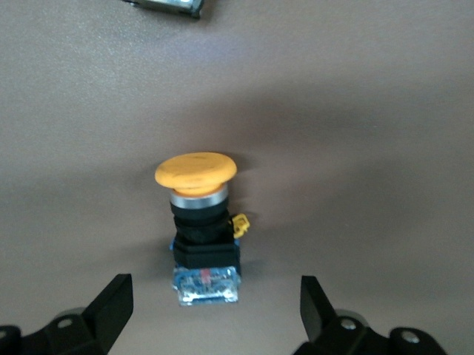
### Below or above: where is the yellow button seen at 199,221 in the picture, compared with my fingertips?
above

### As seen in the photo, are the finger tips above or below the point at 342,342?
above

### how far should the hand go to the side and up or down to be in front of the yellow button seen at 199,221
8 mm to the left, then 43 mm up

